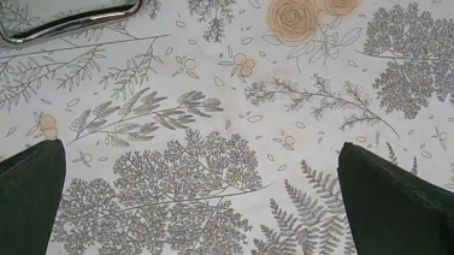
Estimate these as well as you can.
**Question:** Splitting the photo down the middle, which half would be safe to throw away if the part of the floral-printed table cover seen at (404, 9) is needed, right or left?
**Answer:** Left

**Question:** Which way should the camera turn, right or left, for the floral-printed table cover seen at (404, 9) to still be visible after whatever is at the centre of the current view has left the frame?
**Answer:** Right

